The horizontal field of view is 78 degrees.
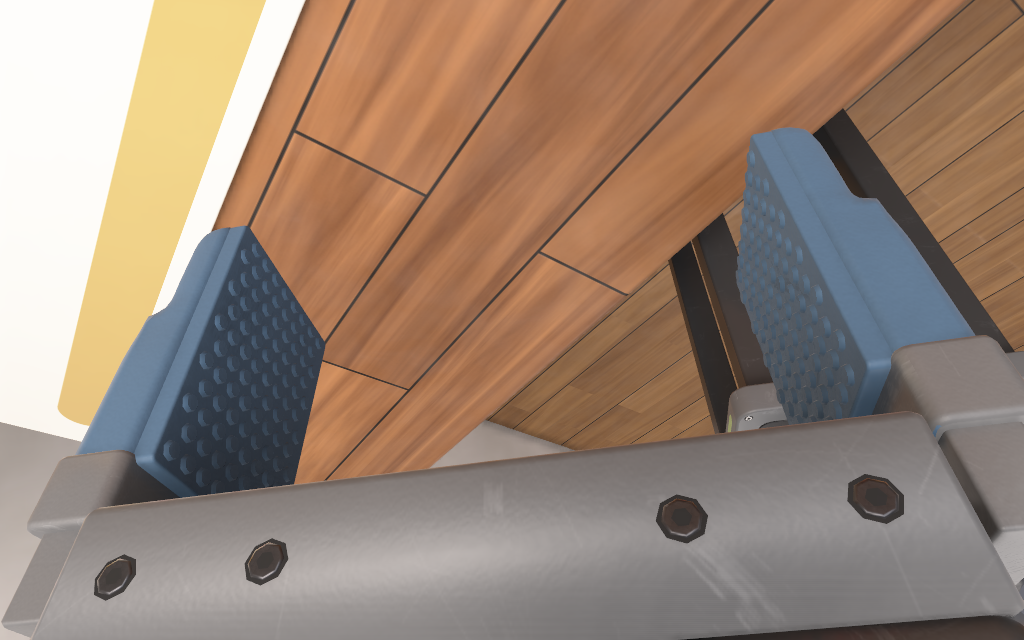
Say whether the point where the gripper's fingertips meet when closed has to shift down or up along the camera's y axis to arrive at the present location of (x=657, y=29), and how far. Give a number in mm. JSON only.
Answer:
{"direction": "up", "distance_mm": 141}

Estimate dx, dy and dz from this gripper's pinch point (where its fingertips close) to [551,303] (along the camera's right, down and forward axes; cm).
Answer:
(3.2, 0.1, 36.4)

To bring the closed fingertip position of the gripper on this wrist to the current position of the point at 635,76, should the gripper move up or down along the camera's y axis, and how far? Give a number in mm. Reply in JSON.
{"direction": "up", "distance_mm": 124}

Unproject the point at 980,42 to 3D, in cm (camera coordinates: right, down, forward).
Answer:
(85.2, -50.5, 114.3)

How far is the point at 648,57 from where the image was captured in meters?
0.347

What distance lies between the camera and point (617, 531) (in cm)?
6.1

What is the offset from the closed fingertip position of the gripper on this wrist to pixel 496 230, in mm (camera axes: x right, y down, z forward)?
(-10, -49, 307)

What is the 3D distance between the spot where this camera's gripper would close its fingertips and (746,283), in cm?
4.9

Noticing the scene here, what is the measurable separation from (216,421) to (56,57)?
34.0cm

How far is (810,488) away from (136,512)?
0.074 m

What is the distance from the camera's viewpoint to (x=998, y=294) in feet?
5.418

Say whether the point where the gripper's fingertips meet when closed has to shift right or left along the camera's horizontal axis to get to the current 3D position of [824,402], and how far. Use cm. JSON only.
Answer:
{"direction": "right", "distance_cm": 4.7}

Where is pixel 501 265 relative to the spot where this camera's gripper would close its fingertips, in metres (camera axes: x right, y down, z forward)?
(-0.006, -0.026, 0.332)

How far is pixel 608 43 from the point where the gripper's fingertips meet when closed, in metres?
0.256

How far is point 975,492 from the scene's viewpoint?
0.065 metres

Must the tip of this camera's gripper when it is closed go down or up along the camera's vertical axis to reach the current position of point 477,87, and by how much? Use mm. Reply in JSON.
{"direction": "up", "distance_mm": 119}

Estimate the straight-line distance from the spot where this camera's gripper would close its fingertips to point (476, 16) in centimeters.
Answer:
24.6

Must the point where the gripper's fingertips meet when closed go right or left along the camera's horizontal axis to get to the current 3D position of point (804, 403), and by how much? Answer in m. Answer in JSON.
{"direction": "right", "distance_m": 0.049}

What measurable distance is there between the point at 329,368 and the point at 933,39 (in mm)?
1223

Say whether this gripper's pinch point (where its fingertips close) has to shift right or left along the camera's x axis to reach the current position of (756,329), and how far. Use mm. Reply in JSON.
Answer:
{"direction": "right", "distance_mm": 50}
